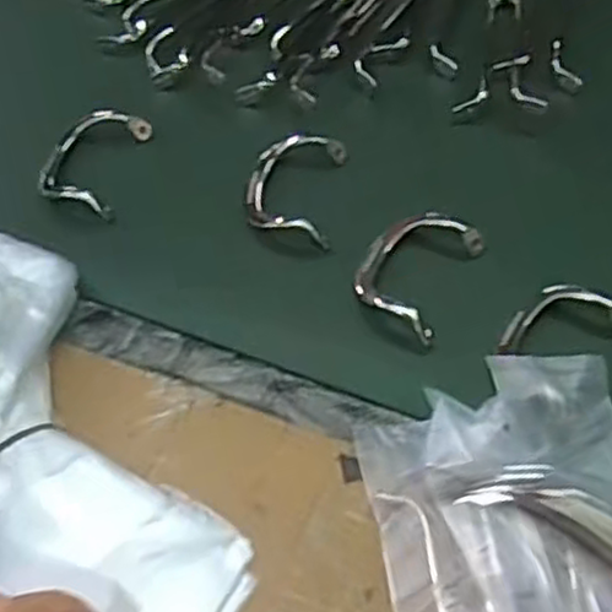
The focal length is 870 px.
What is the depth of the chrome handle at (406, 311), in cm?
60.3
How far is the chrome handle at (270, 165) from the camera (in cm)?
64.7
